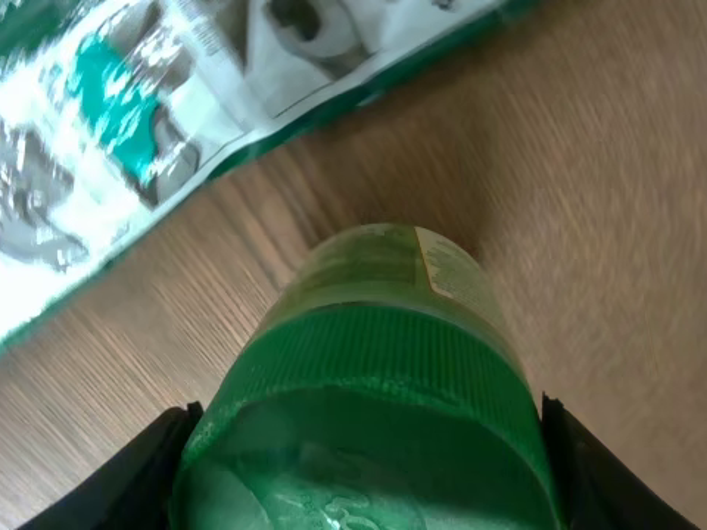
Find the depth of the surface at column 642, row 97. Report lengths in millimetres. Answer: Its depth is about 160 millimetres.
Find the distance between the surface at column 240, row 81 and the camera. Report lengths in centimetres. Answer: Close to 13.4 centimetres.
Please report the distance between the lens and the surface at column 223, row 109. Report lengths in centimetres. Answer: 13.6 centimetres, roughly.
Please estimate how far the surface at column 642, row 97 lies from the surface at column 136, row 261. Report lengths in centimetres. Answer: About 18.5 centimetres apart.
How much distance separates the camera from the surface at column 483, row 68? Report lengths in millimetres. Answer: That's 156 millimetres.
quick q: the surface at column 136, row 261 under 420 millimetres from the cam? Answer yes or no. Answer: Yes.
